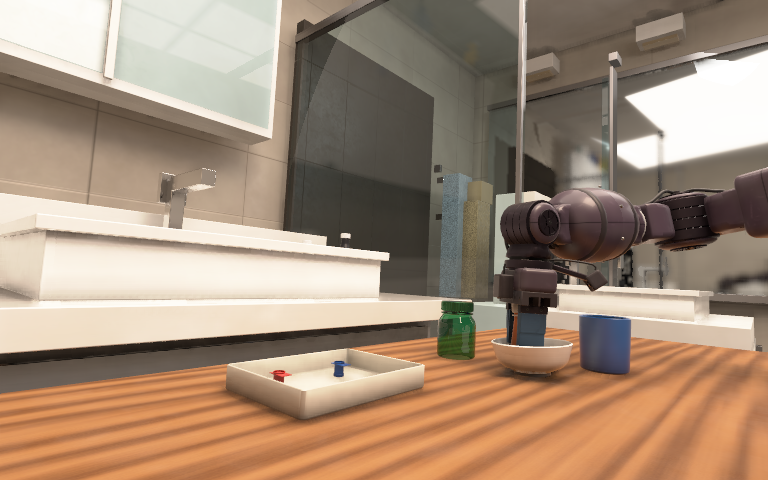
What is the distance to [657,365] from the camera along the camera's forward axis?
2.477 feet

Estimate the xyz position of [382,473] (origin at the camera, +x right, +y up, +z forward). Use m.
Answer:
(-0.001, -0.159, 0.290)

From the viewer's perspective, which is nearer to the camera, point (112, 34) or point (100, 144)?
point (112, 34)

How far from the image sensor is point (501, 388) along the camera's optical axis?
1.764 feet

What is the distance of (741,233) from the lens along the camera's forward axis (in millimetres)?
2275

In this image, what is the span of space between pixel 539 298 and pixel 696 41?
2.904m

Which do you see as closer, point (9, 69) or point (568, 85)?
point (9, 69)

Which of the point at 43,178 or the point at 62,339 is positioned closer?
the point at 62,339

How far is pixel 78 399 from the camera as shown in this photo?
1.362ft

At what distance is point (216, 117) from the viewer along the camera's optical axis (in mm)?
1579

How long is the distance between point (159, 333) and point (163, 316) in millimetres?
23

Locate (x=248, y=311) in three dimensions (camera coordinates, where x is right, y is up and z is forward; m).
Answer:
(-0.219, -0.116, 0.686)

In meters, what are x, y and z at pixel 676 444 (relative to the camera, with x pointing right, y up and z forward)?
(0.256, -0.179, 0.371)

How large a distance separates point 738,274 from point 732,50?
1.243 metres

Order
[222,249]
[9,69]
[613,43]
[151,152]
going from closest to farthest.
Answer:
[222,249]
[9,69]
[151,152]
[613,43]

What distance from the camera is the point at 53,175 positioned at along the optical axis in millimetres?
1426

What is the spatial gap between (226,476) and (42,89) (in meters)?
1.666

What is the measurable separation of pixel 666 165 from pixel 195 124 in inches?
101.24

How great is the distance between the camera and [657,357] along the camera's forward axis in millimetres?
845

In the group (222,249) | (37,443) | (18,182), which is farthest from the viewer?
(18,182)

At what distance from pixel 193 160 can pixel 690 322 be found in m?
1.965

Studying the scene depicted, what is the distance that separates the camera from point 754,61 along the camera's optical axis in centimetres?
230.8

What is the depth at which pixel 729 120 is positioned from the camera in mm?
2355
